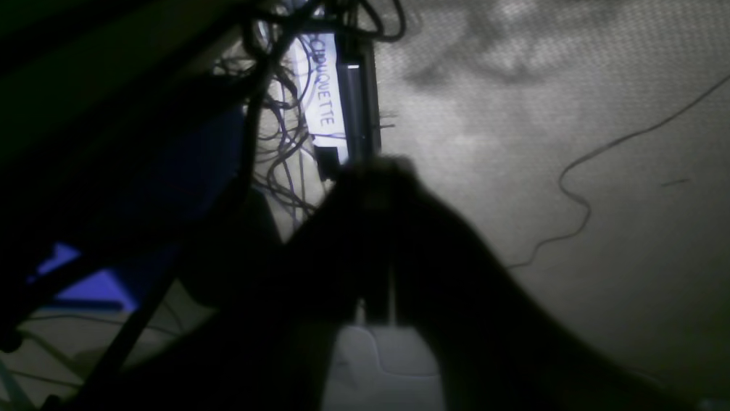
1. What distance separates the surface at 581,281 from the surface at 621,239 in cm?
11.8
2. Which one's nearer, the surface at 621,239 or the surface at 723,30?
surface at 723,30
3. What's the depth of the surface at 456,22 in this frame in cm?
54.1
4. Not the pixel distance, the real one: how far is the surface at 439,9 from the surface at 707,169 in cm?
50.3
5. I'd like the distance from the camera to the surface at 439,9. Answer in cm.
53.5
